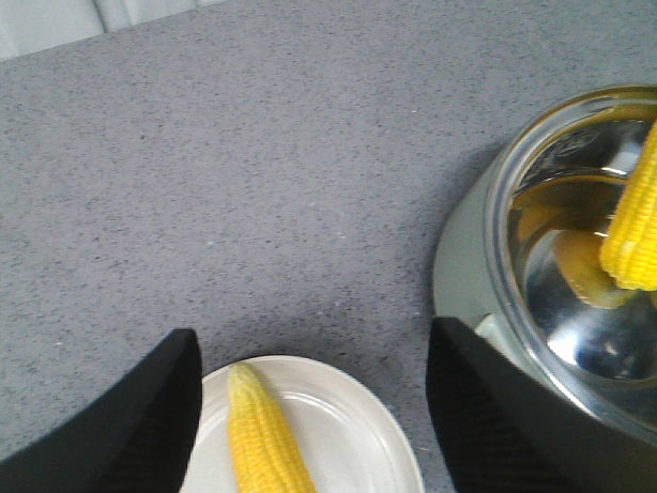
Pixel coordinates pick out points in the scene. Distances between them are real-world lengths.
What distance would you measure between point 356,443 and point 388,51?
1.201ft

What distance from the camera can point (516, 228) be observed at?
0.409m

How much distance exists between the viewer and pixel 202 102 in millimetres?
491

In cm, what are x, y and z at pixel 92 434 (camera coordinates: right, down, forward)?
(-3.5, 2.8, 7.9)

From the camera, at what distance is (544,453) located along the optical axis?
0.073 metres

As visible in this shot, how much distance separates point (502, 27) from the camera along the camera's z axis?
54.3 centimetres

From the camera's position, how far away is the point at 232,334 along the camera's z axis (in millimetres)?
415

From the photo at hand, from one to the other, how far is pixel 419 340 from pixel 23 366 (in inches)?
11.93

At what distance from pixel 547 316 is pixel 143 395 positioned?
380 millimetres

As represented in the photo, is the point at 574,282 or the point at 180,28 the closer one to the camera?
the point at 574,282

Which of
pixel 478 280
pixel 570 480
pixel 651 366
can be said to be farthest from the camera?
pixel 651 366

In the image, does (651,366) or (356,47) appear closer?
(651,366)

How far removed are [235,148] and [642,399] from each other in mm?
376

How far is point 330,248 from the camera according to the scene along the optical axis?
17.54 inches

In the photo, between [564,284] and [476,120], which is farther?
[476,120]

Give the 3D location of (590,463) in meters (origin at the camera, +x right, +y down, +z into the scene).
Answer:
(0.034, 0.028, 0.071)

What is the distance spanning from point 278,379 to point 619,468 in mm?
330

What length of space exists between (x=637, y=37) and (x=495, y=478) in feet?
1.952

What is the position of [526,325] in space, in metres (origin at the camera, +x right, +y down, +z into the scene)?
(0.110, 0.044, 0.299)

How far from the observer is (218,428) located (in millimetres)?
367

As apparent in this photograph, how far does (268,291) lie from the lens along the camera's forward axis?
0.428 meters

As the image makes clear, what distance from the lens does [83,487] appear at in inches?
2.61

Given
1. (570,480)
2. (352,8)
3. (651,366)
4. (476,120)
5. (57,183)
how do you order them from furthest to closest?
(352,8), (476,120), (57,183), (651,366), (570,480)
